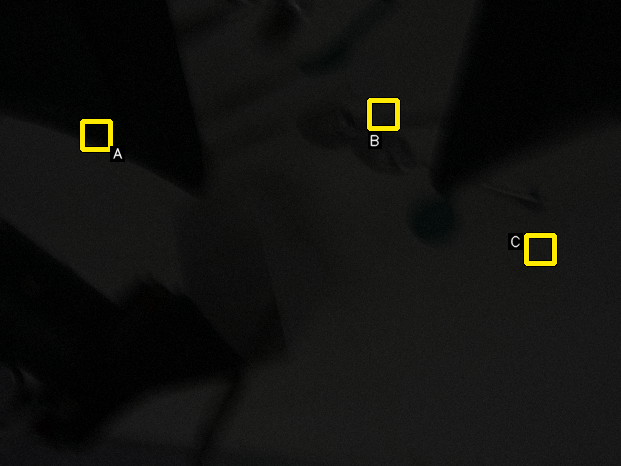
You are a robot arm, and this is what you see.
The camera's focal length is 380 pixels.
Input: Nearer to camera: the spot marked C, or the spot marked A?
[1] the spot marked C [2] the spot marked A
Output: 2
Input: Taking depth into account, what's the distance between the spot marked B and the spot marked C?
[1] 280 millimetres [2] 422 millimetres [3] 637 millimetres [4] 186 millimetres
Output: 4
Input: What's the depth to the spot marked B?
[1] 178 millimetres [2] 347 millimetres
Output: 2
